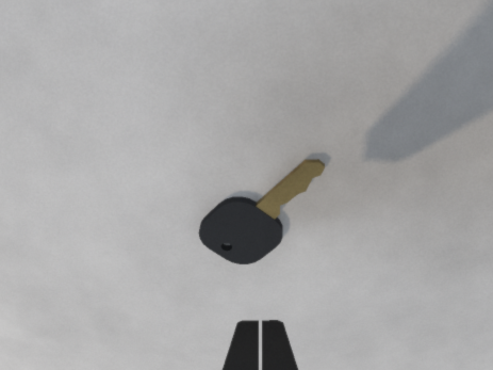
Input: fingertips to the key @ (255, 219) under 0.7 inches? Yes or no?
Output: No
